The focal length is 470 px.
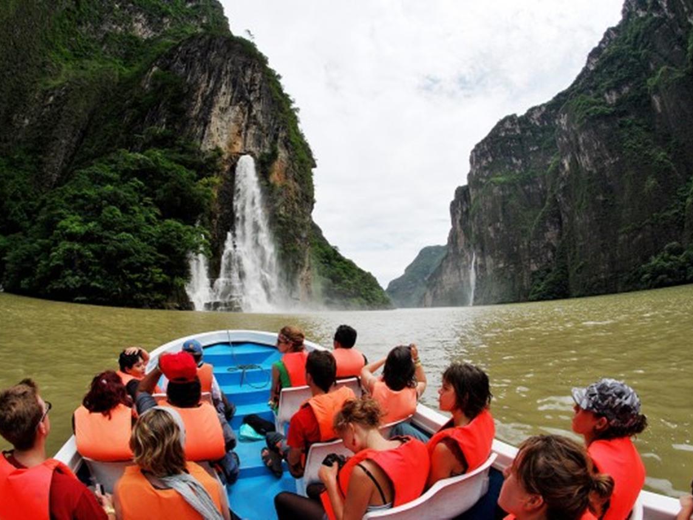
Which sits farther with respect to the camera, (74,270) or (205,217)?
(205,217)

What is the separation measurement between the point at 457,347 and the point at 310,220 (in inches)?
1425

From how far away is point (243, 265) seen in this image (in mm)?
37423

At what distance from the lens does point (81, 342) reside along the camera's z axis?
1209cm

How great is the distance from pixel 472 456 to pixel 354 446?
26.2 inches

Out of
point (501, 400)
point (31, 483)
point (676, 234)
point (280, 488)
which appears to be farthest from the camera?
point (676, 234)

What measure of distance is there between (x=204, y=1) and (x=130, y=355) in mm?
72214

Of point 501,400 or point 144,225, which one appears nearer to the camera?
point 501,400

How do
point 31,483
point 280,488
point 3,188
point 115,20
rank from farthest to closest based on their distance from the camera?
point 115,20
point 3,188
point 280,488
point 31,483

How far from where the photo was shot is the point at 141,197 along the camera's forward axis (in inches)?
1197

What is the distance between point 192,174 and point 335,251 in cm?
4483

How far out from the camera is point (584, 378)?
870cm

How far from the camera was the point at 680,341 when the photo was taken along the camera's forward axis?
11.9 meters

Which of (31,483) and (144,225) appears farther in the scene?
(144,225)

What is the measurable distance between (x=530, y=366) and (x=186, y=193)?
27.7m

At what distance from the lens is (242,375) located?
6.55 m

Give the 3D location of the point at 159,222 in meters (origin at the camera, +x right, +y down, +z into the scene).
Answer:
(-11.95, -2.42, 29.87)

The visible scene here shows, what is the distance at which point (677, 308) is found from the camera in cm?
2160

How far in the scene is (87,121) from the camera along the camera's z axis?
4521 centimetres

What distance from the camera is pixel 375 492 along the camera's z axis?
2295 millimetres

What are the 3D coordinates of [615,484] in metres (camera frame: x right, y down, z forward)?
(1.29, 1.08, 2.30)

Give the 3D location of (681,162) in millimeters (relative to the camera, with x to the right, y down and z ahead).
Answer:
(54872, -16006, 78788)

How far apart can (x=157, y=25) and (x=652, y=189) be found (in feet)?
256
